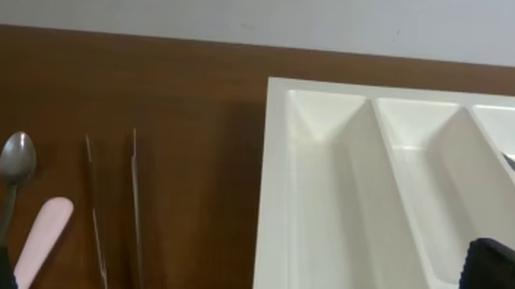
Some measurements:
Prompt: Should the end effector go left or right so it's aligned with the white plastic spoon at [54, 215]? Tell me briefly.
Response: Left, that's it.

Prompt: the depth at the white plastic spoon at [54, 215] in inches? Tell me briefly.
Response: 13.1 inches, roughly.

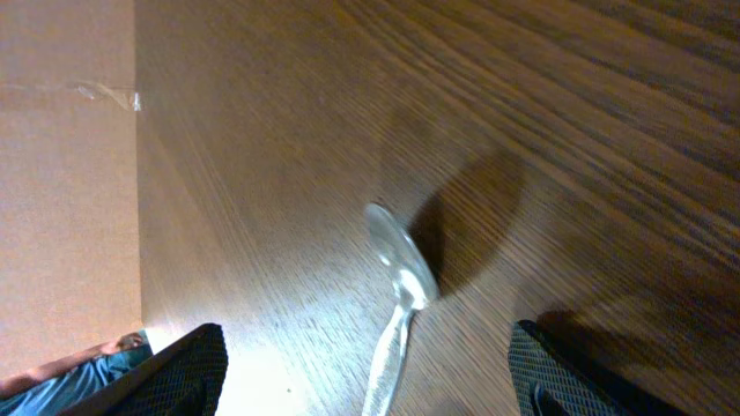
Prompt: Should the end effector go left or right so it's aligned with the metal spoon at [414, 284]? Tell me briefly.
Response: Right, that's it.

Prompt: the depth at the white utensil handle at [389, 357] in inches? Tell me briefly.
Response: 5.6 inches, roughly.

